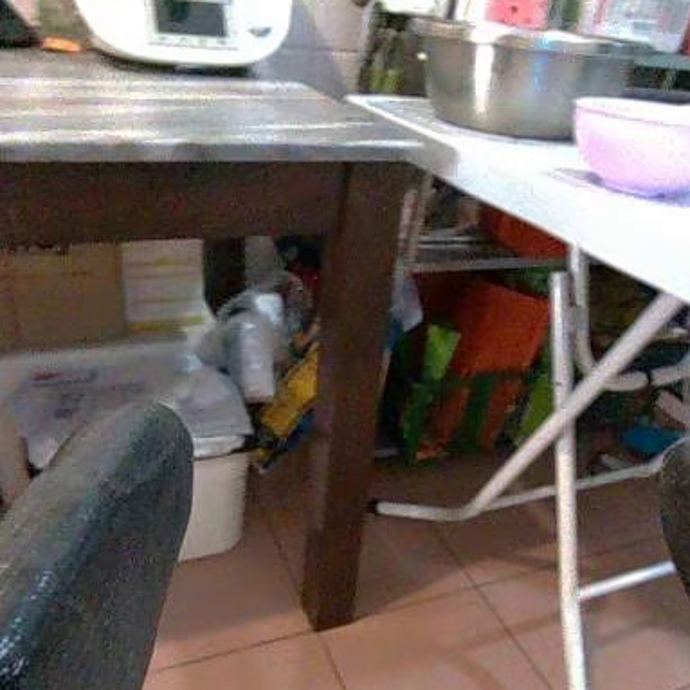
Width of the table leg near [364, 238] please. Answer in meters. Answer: 0.072
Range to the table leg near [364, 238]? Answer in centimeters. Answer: 76.8
